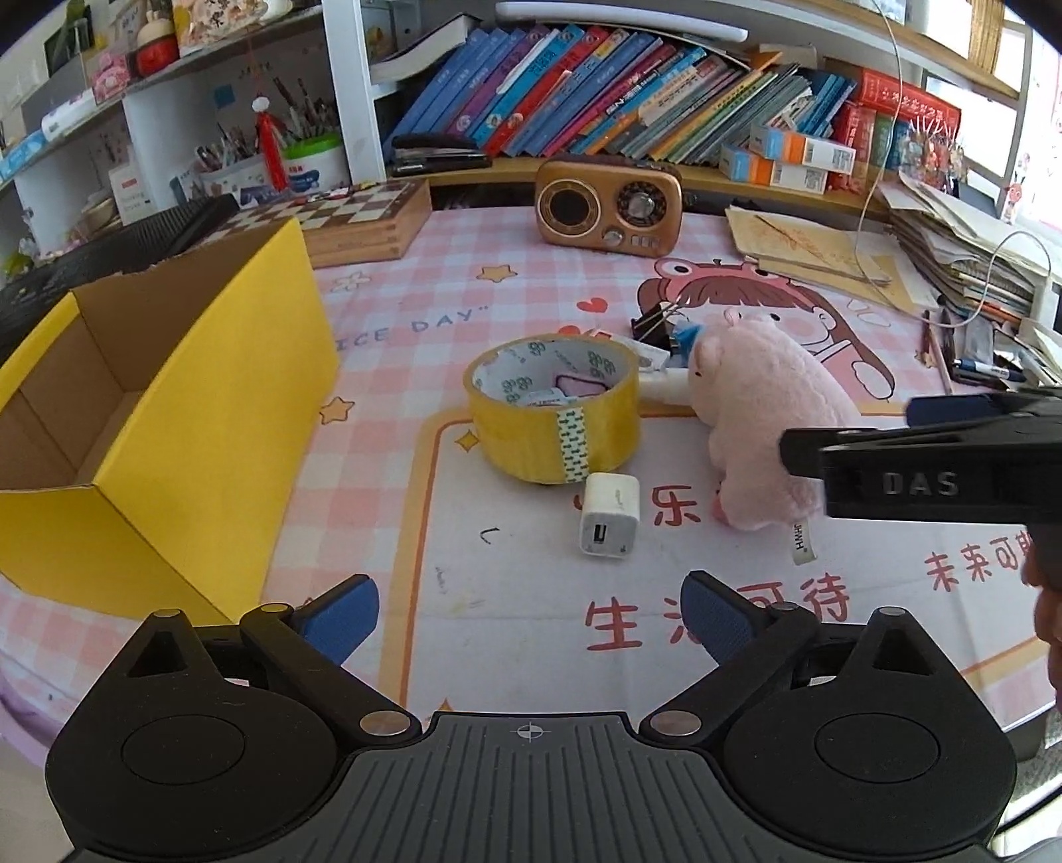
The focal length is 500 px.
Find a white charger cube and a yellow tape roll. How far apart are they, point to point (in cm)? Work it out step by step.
White charger cube: at (608, 525), depth ≈ 21.3 cm
Yellow tape roll: at (555, 409), depth ≈ 21.6 cm
Gap in the image plane ≈ 5.6 cm
Depth gap = 21.6 - 21.3 = 0.3 cm
Straight-line distance = √(gap in the image plane² + depth gap²) = √(5.6² + 0.3²) = 5.6 cm
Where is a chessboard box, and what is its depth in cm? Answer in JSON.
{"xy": [359, 220], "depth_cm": 42.3}
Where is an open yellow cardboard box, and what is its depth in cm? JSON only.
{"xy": [166, 412], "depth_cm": 15.1}
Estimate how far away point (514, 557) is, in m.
0.231
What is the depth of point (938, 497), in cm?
9.1
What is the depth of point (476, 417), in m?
0.247
